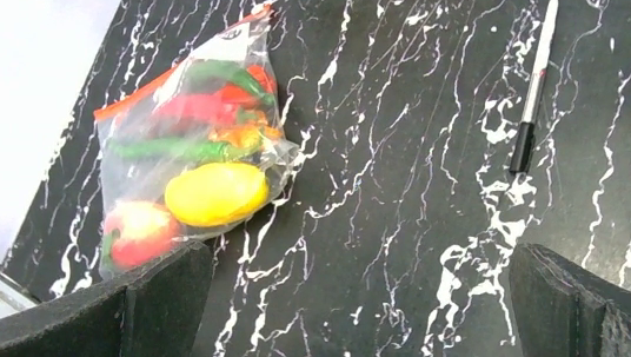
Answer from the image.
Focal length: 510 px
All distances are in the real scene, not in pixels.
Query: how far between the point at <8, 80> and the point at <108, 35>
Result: 132 mm
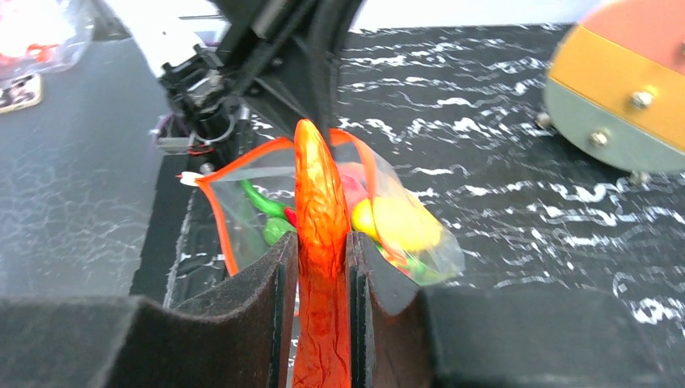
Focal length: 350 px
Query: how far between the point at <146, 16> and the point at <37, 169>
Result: 331 mm
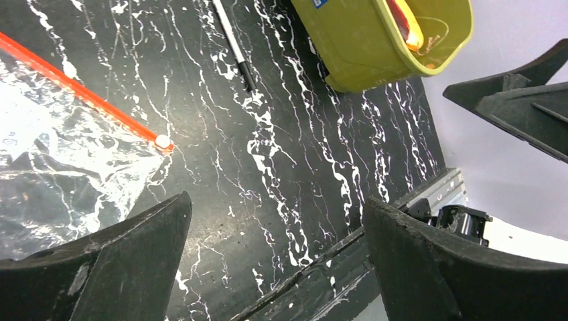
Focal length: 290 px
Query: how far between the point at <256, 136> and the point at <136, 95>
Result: 166 mm
